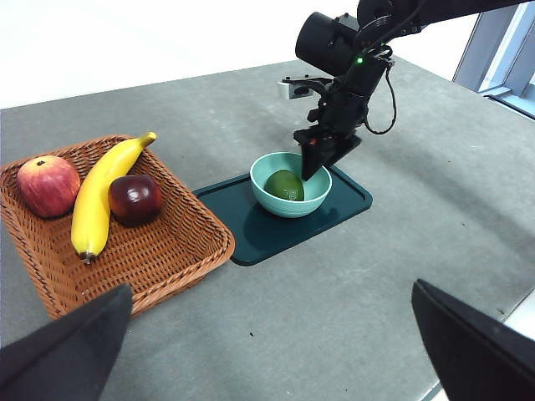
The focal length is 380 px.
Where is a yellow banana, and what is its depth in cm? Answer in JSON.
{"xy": [103, 198], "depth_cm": 48.8}
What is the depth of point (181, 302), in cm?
44.3
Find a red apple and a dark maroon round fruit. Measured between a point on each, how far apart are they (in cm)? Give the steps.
Red apple: pixel (47, 185), depth ≈ 46.5 cm
Dark maroon round fruit: pixel (135, 200), depth ≈ 47.4 cm
Difference across the image ≈ 10.5 cm
Depth difference = 47.4 - 46.5 = 0.9 cm
Total distance = √(difference across the image² + depth difference²) = √(10.5² + 0.9²) = 10.5 cm
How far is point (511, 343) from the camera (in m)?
0.08
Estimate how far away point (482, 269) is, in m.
0.54
